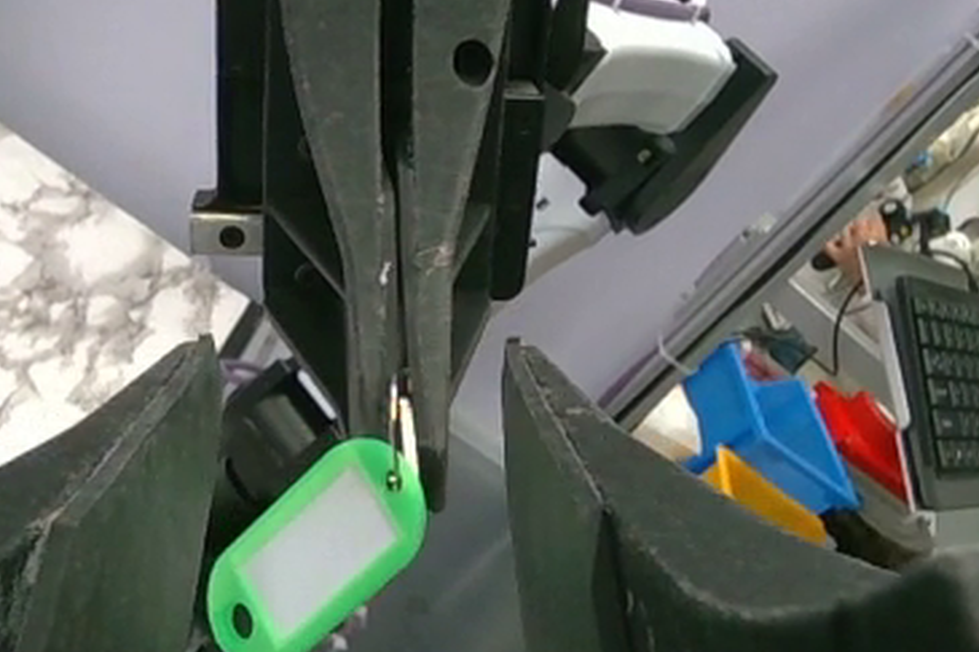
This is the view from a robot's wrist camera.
The green fob @ <347, 527> width?
2.2 centimeters
How far away does the green fob @ <347, 527> sit from the point where this was shot?
16.6 centimeters
